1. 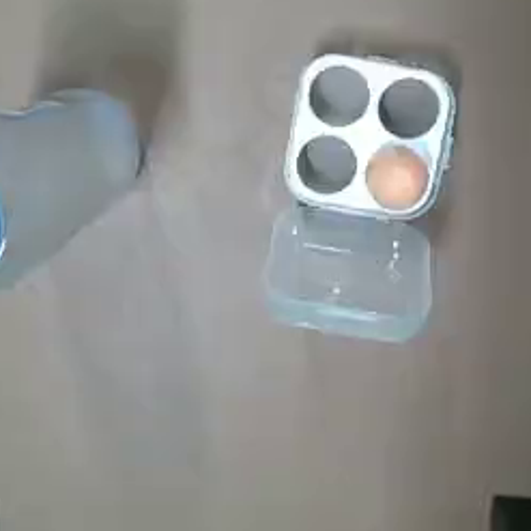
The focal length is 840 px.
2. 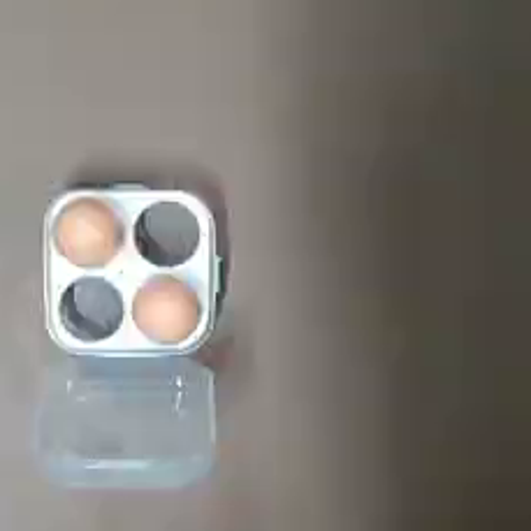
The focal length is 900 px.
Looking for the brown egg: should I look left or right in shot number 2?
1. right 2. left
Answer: 2. left
